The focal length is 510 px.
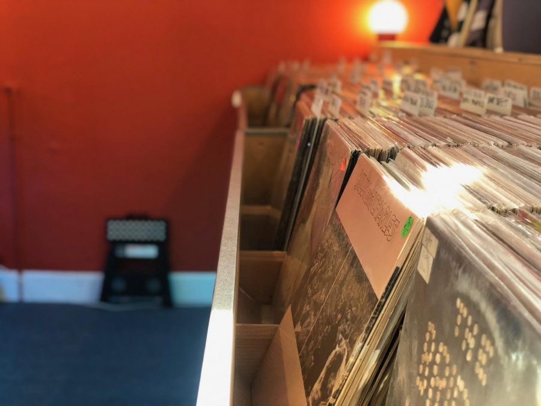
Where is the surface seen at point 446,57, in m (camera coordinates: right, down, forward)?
(0.74, -0.61, 2.12)

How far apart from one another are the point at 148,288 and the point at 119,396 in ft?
2.96

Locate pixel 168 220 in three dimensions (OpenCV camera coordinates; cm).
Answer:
(-64, 11, 316)

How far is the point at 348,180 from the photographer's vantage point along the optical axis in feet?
2.78

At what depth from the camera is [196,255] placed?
3.26 metres

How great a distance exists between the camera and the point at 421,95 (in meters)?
1.23

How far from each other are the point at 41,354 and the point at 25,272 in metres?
0.72

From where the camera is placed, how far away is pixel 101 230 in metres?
3.16

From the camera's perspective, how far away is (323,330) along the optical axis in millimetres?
759

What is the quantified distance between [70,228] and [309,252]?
2.50m

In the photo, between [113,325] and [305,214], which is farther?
[113,325]

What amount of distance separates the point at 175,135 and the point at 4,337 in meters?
1.47

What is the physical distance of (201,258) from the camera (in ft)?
10.7

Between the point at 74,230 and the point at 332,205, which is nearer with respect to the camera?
the point at 332,205

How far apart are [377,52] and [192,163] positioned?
1.27m

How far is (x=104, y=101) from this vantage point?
290 centimetres

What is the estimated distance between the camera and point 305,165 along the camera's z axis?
1229 millimetres

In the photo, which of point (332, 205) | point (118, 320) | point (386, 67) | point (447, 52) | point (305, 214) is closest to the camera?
point (332, 205)

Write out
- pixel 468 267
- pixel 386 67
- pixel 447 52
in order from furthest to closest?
1. pixel 386 67
2. pixel 447 52
3. pixel 468 267

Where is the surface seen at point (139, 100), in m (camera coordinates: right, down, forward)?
(-0.75, -0.59, 2.91)

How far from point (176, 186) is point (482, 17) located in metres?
1.92

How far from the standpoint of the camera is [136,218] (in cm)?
311

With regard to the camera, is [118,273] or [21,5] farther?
[118,273]
